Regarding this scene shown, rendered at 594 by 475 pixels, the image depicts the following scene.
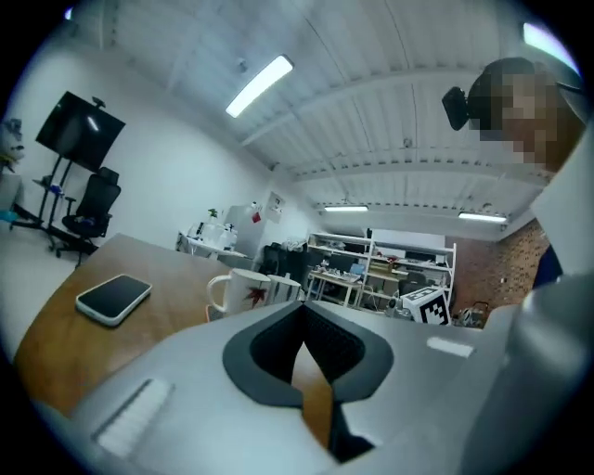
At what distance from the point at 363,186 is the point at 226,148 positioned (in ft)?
10.215

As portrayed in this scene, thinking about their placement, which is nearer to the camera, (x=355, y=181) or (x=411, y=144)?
(x=411, y=144)

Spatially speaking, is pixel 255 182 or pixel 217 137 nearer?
pixel 217 137

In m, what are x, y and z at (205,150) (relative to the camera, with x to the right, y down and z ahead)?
(-1.663, -1.519, 2.011)

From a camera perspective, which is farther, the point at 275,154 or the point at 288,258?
the point at 275,154

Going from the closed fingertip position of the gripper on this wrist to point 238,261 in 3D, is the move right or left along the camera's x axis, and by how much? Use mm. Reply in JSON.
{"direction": "left", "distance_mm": 991}

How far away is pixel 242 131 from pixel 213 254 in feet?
8.295

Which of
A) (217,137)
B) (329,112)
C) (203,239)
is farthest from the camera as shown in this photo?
(217,137)

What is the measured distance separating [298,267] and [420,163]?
2.756 meters

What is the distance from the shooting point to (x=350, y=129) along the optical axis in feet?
6.034

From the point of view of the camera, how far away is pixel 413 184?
2.353 meters

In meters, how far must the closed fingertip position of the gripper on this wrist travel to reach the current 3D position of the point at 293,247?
1.857

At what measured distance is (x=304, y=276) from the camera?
2078 millimetres

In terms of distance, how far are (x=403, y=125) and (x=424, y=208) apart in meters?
2.443

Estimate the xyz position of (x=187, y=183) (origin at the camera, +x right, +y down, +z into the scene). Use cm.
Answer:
(-184.3, -86.6, 187.8)

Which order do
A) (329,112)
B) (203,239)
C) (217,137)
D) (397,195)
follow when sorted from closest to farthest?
(203,239), (329,112), (217,137), (397,195)

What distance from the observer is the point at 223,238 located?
4.579ft

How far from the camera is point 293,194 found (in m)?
3.639

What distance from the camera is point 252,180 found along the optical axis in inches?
113.13

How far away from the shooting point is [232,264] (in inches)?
81.68

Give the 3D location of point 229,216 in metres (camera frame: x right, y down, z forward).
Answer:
(-1.259, -0.346, 2.400)

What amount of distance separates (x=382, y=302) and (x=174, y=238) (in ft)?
17.851

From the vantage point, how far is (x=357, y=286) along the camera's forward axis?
2794 millimetres

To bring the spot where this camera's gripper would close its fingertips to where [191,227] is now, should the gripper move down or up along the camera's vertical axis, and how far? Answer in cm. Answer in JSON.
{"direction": "up", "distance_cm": 15.1}

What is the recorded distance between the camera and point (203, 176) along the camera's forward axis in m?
2.082

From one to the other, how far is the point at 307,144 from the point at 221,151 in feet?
5.477

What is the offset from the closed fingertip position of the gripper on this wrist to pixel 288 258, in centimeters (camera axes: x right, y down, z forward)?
(-16.8, 29.8, 200.8)
